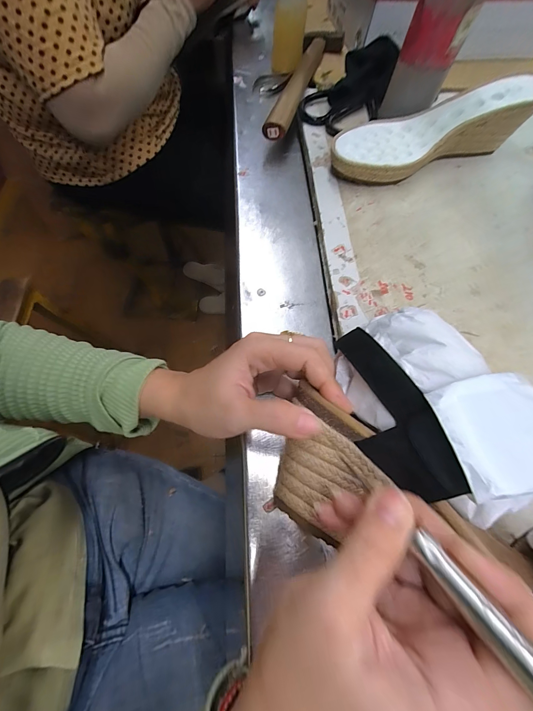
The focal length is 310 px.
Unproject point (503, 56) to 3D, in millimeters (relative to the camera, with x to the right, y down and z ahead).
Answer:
(360, -462, 465)

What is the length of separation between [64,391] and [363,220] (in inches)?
12.81

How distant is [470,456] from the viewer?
156 millimetres

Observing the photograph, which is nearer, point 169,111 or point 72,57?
point 72,57

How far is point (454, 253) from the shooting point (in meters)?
0.312

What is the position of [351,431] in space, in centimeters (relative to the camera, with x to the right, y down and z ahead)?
(4.9, 4.3, 19.3)

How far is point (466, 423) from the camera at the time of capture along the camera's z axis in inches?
6.28

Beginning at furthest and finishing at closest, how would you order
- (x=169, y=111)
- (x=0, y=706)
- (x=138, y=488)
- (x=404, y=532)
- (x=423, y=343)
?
1. (x=169, y=111)
2. (x=138, y=488)
3. (x=0, y=706)
4. (x=423, y=343)
5. (x=404, y=532)

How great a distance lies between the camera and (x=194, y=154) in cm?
56.6

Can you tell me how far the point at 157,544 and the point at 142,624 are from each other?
0.206ft

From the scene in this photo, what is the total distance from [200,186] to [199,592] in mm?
656

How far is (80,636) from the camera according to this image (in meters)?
0.246

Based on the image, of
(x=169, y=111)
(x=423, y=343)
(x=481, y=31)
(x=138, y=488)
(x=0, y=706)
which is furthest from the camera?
(x=169, y=111)

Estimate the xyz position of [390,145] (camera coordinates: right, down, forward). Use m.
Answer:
(0.139, -0.242, 0.345)

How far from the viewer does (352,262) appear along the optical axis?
303mm

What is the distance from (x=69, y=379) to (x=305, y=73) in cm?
51.4

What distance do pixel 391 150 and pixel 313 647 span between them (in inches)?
16.63

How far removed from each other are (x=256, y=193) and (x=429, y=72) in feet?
0.741

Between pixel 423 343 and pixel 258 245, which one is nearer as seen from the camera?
pixel 423 343

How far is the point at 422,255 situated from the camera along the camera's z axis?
1.019 ft

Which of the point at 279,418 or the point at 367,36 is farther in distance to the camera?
the point at 367,36

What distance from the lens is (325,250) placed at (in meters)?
0.310

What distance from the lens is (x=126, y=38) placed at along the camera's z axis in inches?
15.99
